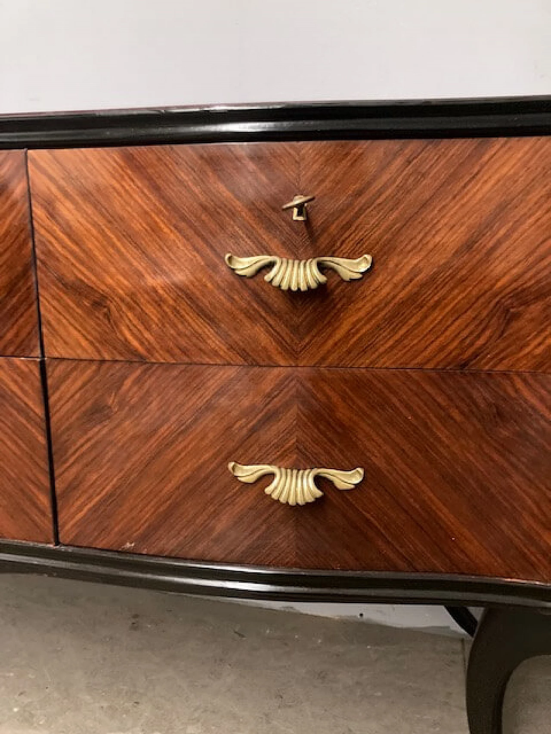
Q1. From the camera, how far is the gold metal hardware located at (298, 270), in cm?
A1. About 100.1 cm

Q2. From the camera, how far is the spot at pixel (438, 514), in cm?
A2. About 104.9 cm

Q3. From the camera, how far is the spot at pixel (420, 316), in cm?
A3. About 101.3 cm

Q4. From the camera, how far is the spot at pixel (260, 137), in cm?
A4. About 99.5 cm

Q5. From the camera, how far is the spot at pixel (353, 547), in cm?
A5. About 107.1 cm

